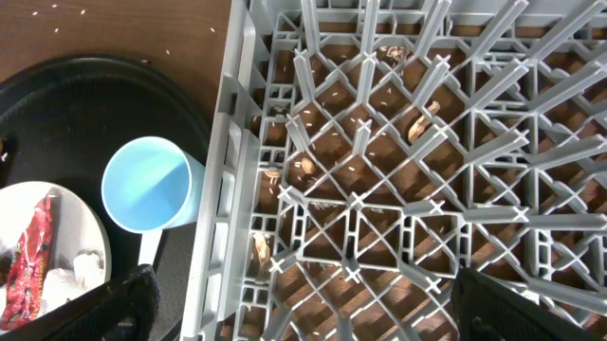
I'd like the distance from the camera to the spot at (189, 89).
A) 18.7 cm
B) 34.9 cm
B
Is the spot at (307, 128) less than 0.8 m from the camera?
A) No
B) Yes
B
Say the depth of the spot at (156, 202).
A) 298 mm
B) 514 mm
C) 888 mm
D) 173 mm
A
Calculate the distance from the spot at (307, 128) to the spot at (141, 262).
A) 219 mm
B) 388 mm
A
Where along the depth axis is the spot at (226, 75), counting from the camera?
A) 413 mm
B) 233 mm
B
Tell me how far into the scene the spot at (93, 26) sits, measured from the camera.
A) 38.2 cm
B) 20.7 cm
A
